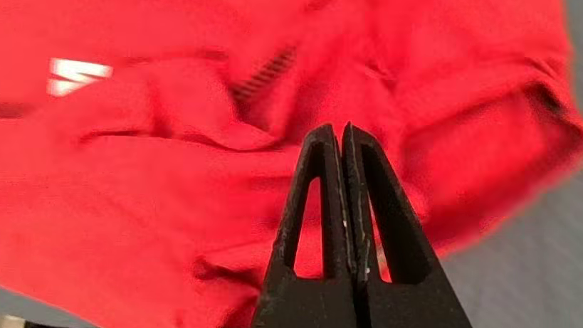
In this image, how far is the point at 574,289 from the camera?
20.9 centimetres

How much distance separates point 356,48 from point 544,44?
0.252 feet

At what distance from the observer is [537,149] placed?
0.192 meters

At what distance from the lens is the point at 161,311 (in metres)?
0.208

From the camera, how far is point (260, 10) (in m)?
0.203

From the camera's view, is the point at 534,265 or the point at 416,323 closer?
the point at 416,323

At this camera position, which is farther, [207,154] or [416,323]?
[207,154]

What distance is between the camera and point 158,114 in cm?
20.7

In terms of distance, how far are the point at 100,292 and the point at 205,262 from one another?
0.071m

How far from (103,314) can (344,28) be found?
6.94 inches

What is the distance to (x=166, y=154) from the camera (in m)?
0.200

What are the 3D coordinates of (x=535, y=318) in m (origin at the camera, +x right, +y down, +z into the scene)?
(0.115, 0.073, 0.214)

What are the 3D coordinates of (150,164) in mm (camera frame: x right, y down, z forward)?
(-61, 0, 201)

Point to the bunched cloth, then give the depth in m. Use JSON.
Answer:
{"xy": [183, 110], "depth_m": 0.204}

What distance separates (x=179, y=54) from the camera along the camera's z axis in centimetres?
21.1

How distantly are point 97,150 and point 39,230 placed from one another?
52 mm

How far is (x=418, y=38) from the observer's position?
0.191 m

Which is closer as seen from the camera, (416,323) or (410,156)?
(416,323)
